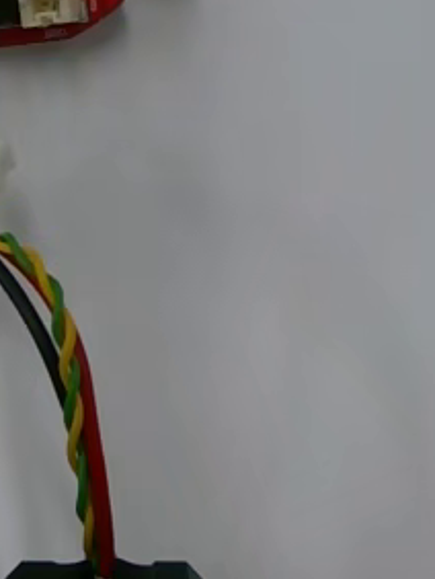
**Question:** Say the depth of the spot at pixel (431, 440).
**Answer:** ~15 centimetres

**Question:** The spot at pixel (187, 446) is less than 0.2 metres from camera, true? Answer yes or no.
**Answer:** Yes

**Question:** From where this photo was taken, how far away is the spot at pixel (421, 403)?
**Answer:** ~15 centimetres

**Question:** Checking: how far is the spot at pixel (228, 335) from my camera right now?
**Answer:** ~15 centimetres

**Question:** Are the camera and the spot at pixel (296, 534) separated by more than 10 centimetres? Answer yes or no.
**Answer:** Yes

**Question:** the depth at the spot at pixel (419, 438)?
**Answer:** ~15 centimetres

